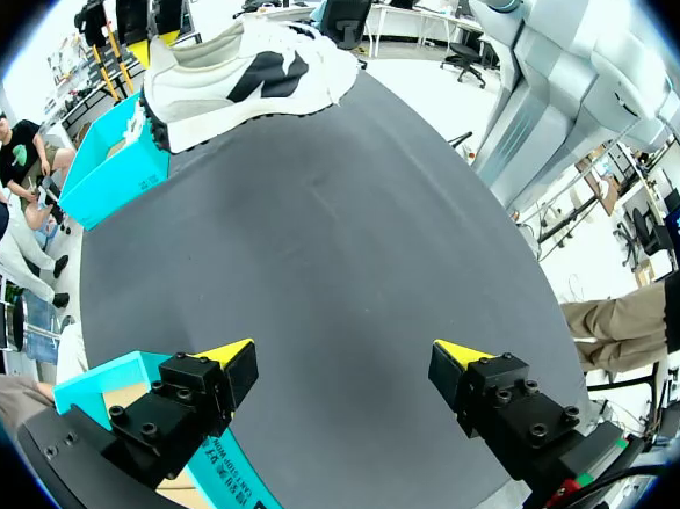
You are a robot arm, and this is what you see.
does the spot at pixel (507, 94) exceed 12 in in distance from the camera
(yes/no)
Yes.
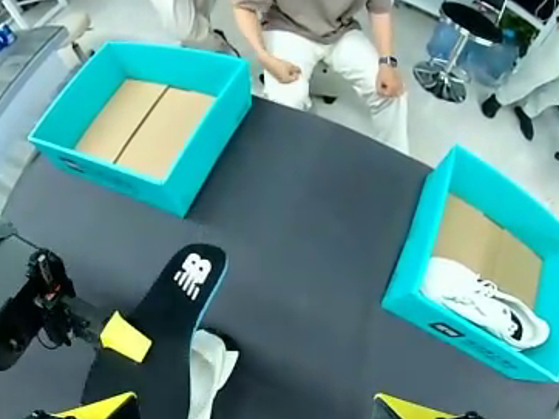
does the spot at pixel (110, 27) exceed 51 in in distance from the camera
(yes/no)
Yes.
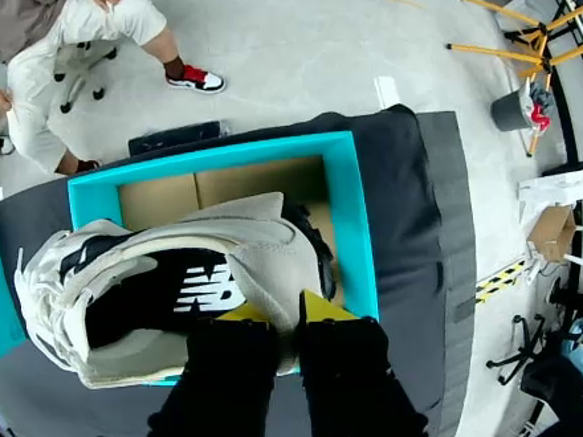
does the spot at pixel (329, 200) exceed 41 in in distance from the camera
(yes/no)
No.
